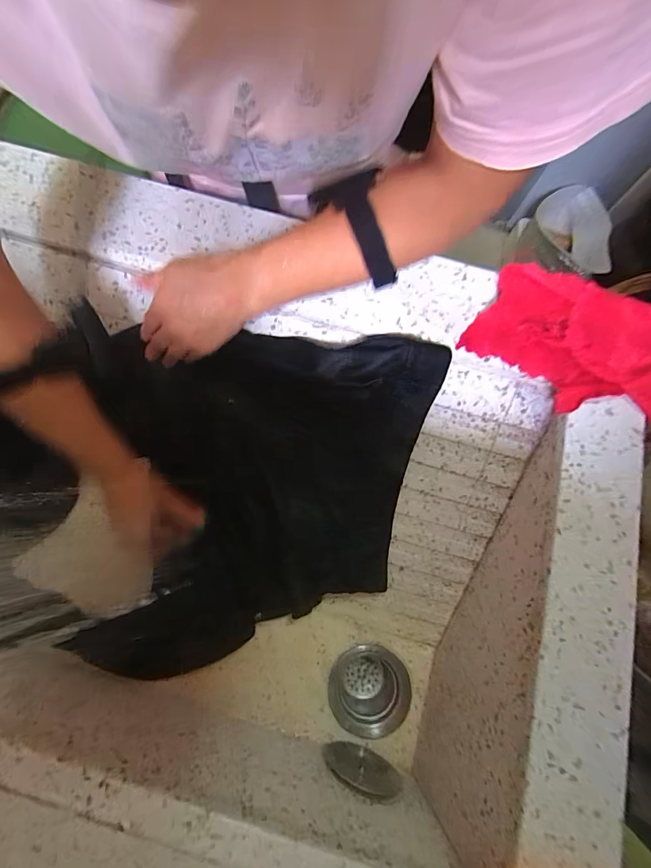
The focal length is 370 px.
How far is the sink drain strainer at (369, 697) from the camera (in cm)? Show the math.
Edges: (369, 643), (369, 740)
Real size ≈ 13.5 cm
Size in the image = 740 − 643 = 97 px
Distance from the camera = focal length × real size / size in the image = 370 × 13.5 / 97 = 51.5 cm
